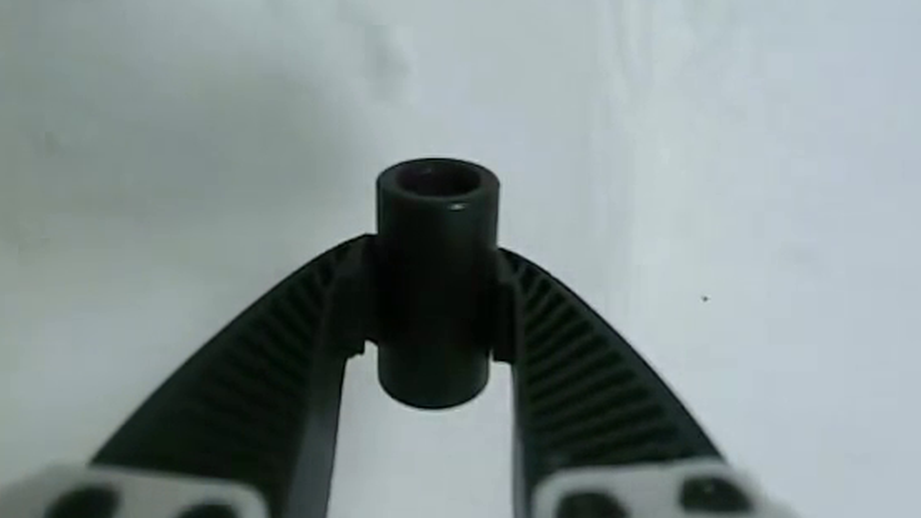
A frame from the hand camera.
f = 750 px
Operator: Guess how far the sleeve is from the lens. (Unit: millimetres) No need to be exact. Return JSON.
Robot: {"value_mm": 114}
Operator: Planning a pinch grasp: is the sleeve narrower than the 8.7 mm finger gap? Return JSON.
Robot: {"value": false}
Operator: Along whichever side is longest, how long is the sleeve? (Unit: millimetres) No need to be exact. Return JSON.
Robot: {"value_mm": 42}
